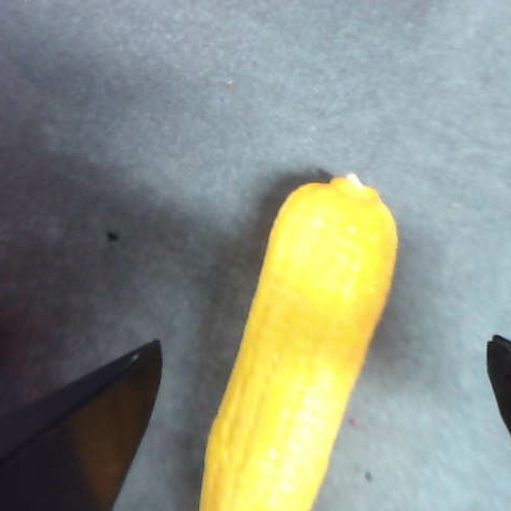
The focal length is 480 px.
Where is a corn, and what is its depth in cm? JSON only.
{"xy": [302, 352], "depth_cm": 14.2}
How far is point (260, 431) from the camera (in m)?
0.142
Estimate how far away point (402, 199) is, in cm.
18.6
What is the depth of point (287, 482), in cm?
14.3
